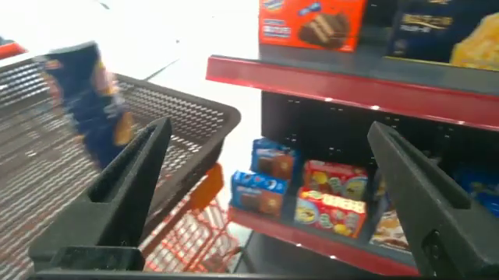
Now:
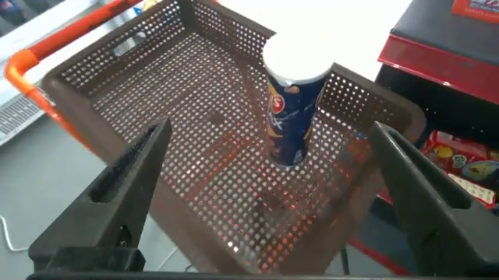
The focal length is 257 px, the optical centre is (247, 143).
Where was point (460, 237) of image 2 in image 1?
on the gripper
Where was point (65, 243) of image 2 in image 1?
on the gripper
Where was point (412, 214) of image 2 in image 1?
on the gripper
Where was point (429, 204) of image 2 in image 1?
on the gripper
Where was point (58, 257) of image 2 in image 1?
on the gripper
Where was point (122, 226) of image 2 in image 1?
on the gripper
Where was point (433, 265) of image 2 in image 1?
on the gripper
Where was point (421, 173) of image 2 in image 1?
on the gripper
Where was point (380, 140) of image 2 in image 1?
on the gripper
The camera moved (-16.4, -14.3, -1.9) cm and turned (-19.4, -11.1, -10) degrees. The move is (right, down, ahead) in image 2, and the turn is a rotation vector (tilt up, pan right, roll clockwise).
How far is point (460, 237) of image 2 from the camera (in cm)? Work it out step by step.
Match in image 1: it moves with the camera, so can't triangulate
Depth ≈ 6.8 cm
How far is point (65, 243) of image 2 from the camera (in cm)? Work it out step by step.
Match in image 1: it moves with the camera, so can't triangulate
Depth ≈ 6.4 cm
